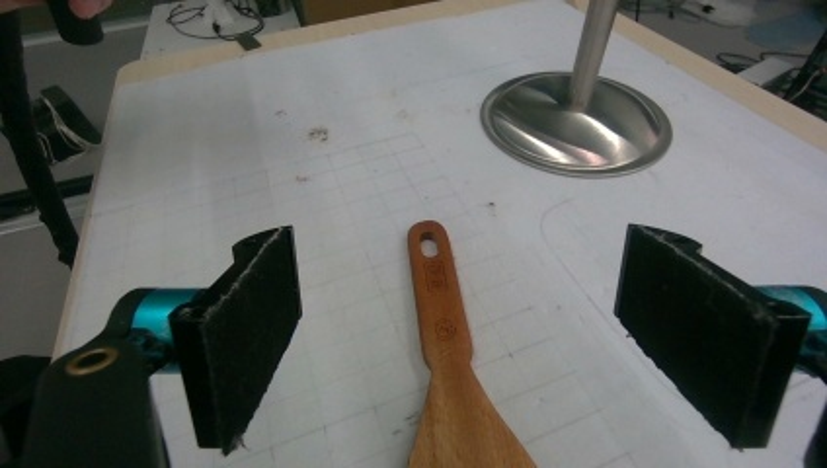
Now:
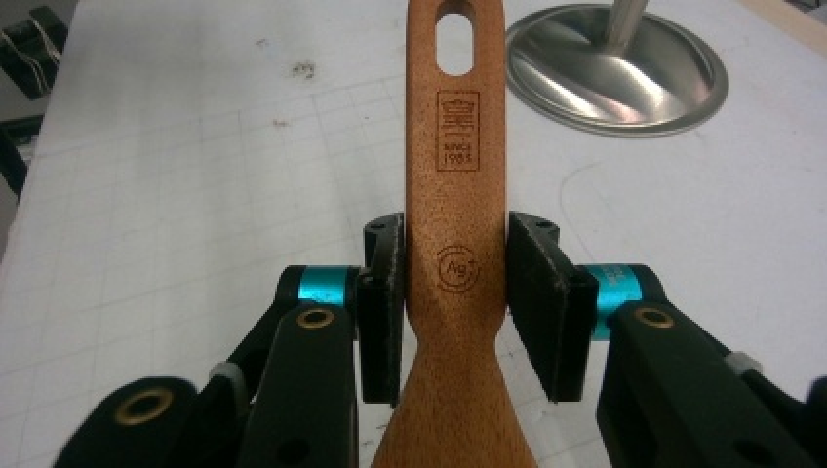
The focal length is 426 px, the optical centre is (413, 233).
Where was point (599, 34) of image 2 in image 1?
[564, 96]
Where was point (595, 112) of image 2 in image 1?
[565, 158]
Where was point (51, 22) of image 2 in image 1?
[61, 100]
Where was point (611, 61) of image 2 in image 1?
[576, 117]
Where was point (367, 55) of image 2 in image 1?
[372, 120]
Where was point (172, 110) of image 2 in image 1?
[208, 171]
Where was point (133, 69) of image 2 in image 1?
[171, 139]
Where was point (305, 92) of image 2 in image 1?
[321, 152]
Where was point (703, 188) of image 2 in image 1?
[657, 215]
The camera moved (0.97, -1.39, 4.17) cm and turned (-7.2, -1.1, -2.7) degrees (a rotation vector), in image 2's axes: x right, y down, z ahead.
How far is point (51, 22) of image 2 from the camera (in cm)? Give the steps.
In image 1: (61, 100)
Lens distortion: small
With the camera's turn undone = (61, 100) rotated by (7.2, 1.1, 2.7) degrees = (65, 24)
Shift in x = 65 - 51 = 14 px
Pixels from centre = 65 - 413 = -348 px
Depth = (focal length · move right - pixels from centre · move ahead) / shift = (426 · 0.97 - (-348) · 4.17) / 14 = (413.22 - (-1451.16)) / 14 = 1864.38 / 14 = 133.2 cm
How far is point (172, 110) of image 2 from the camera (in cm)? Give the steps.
In image 1: (208, 171)
Lens distortion: small
With the camera's turn undone = (208, 171) rotated by (7.2, 1.1, 2.7) degrees = (217, 106)
Shift in x = 217 - 172 = 45 px
Pixels from centre = 217 - 413 = -196 px
Depth = (focal length · move right - pixels from centre · move ahead) / shift = (426 · 0.97 - (-196) · 4.17) / 45 = (413.22 - (-817.32)) / 45 = 1230.54 / 45 = 27.3 cm
